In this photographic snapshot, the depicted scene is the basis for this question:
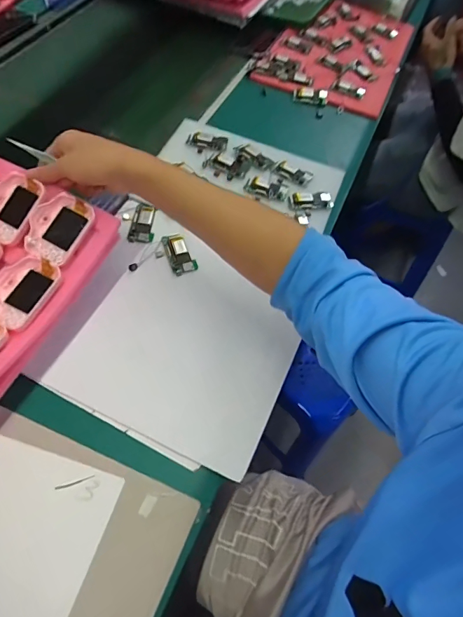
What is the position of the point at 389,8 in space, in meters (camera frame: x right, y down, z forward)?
(0.415, -0.787, 1.009)

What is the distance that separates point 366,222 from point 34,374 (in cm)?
98.5

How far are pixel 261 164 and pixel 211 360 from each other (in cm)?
35.2

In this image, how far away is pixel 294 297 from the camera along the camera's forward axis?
41.0 centimetres

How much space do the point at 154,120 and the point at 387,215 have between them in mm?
696

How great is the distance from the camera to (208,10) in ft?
2.984

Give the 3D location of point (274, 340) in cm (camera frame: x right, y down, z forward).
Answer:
(6.5, 4.7, 58.1)

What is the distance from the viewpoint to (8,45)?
0.837 meters

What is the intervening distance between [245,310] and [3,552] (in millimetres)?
392

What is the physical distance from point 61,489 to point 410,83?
5.285 feet

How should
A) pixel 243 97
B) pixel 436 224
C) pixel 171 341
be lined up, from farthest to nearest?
pixel 436 224, pixel 243 97, pixel 171 341

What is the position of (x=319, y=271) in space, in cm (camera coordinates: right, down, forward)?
(8.8, -3.7, 39.0)

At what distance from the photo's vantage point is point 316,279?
39.1cm

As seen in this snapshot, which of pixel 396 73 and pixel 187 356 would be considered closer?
pixel 187 356

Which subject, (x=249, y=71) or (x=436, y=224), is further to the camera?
(x=436, y=224)

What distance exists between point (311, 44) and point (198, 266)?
665 millimetres

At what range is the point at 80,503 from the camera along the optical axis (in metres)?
0.437

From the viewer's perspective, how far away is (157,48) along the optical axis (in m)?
0.910

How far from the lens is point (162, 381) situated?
574 millimetres

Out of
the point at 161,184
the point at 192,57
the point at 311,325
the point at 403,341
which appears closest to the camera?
the point at 403,341

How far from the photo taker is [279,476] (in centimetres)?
63.9

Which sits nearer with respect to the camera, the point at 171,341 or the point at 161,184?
the point at 161,184

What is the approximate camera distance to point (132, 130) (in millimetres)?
743
